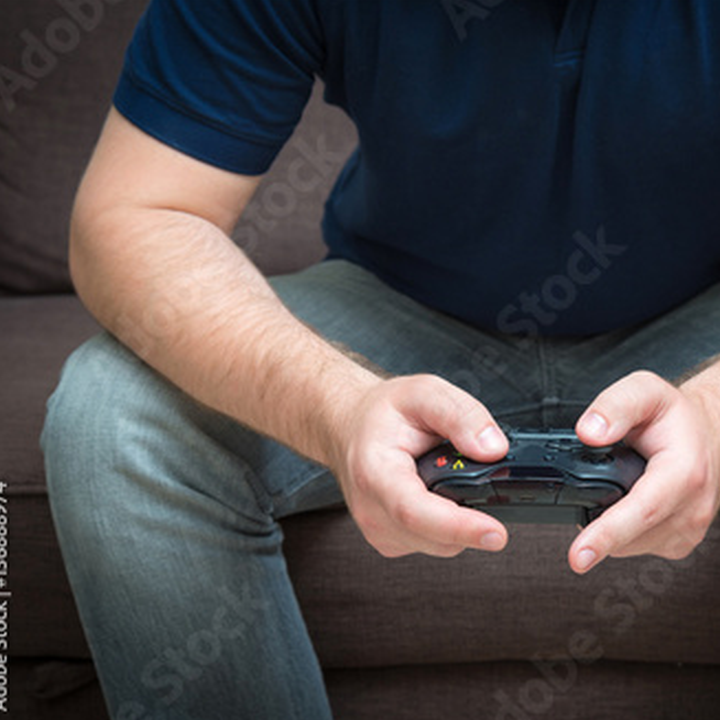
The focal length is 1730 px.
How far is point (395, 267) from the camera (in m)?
1.573
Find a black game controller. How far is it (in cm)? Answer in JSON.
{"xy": [536, 478], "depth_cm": 113.8}
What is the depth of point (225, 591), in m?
1.284
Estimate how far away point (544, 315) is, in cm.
152.8
